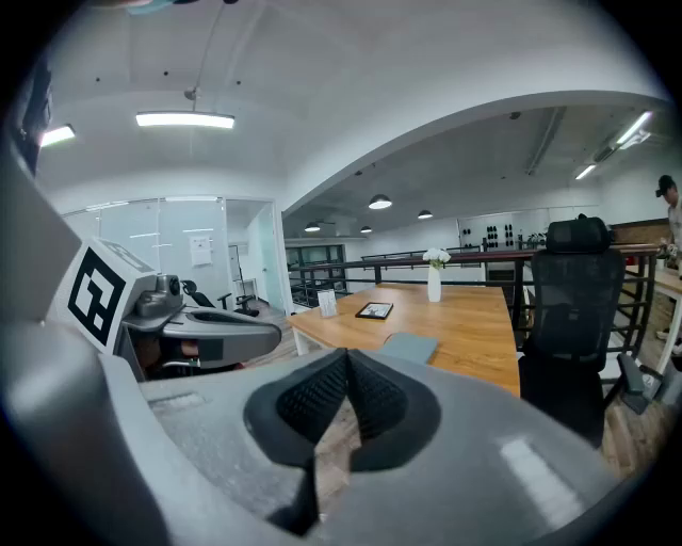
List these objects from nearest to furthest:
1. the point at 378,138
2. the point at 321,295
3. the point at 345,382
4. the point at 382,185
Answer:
the point at 345,382, the point at 321,295, the point at 378,138, the point at 382,185

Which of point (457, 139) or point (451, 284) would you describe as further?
point (457, 139)

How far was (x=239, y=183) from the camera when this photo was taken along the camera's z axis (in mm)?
2539

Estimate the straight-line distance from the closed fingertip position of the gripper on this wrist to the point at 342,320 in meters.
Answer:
0.720

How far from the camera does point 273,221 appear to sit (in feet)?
9.989

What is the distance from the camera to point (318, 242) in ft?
20.153

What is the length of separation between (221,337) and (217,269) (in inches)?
121.89

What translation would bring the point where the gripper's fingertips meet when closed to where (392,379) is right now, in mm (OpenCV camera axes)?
(30, -3, -42)

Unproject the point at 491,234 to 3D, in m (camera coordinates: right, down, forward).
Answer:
(5.933, -1.431, 4.984)

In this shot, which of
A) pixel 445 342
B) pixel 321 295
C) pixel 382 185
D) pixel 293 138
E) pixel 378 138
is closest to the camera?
pixel 445 342

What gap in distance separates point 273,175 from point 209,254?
1987 mm

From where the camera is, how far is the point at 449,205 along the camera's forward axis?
5.177 metres

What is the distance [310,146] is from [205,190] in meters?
2.004

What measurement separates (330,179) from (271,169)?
172.9 cm

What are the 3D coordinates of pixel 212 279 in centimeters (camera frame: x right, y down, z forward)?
(-222.8, 17.0, 233.8)

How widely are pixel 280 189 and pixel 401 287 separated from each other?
3.103 m

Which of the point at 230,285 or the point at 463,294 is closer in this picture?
the point at 463,294

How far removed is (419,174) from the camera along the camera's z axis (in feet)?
13.084

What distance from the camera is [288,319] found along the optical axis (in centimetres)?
89.3

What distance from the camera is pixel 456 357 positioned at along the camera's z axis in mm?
384

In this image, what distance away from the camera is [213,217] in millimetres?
2340

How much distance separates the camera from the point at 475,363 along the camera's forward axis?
0.336 meters

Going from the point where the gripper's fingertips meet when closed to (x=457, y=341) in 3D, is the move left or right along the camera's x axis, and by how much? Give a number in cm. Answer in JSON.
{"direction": "right", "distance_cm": 40.0}

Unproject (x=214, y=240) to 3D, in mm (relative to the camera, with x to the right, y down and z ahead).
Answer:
(-2231, -518, 2373)

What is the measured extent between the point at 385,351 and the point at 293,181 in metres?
3.155

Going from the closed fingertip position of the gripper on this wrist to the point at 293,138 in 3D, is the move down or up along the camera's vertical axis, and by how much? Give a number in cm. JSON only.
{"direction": "up", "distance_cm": 243.6}

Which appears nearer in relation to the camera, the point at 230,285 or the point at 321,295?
the point at 321,295
